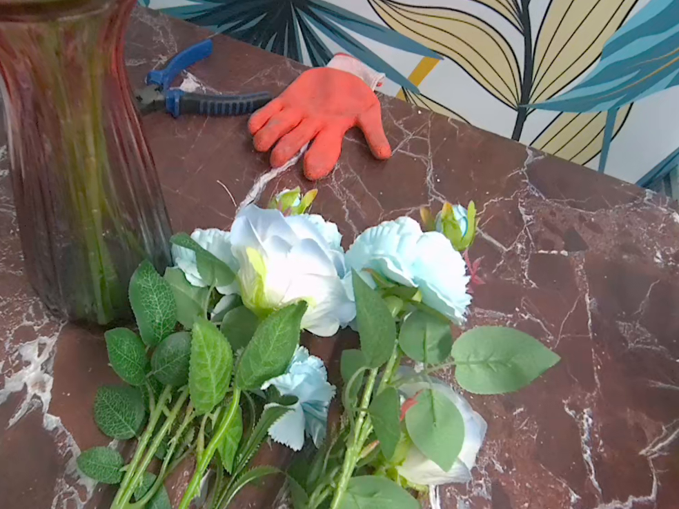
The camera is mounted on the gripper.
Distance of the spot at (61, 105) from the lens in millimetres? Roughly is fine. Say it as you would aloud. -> One hundred ninety-three millimetres.
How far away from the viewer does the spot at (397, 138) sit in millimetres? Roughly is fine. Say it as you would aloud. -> Five hundred thirty-four millimetres.
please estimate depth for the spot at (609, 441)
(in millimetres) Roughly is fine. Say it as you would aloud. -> Three hundred seventy millimetres.
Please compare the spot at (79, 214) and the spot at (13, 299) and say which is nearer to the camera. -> The spot at (79, 214).
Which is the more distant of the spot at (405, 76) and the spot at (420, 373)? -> The spot at (405, 76).
